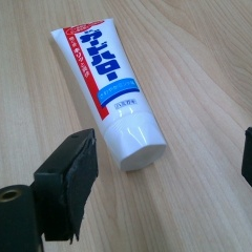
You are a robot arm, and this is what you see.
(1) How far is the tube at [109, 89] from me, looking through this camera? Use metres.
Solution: 0.159 m from the camera.
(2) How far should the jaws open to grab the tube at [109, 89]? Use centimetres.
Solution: 3.8 cm wide.
